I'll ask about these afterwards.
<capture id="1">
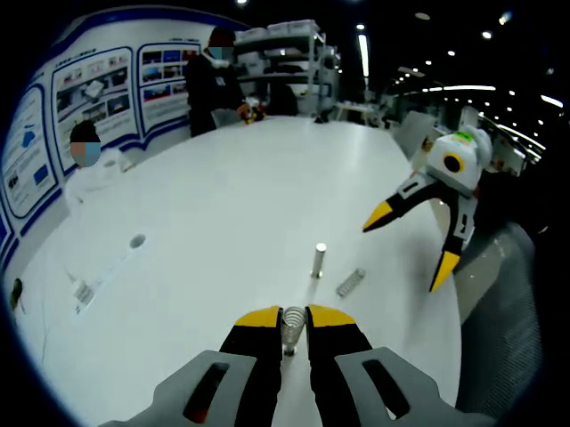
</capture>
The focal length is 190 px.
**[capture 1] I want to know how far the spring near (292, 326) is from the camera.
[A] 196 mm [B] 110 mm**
[B]

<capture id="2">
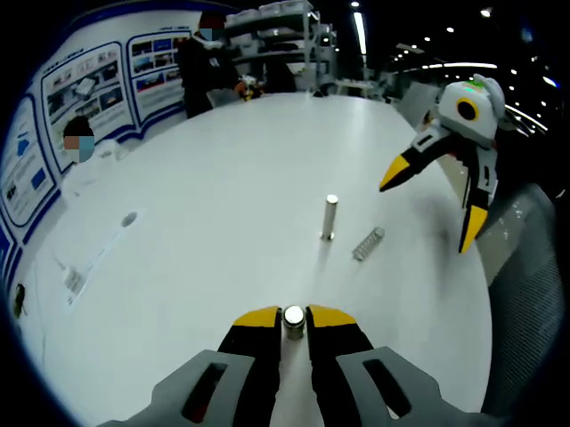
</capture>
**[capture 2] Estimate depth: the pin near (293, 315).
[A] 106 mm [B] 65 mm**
[A]

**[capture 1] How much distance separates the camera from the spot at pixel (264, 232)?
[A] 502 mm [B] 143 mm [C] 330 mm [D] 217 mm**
[C]

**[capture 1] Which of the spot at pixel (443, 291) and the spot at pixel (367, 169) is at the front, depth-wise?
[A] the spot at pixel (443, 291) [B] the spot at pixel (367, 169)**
[A]

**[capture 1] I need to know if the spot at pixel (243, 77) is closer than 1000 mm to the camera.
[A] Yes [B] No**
[B]

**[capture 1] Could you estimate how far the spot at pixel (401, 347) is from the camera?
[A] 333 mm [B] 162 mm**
[B]

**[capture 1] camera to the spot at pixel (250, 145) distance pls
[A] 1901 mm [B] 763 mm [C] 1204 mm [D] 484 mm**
[B]

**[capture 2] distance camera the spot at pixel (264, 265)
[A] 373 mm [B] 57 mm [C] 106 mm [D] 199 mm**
[D]

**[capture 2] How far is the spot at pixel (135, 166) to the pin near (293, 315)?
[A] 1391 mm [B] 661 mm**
[B]

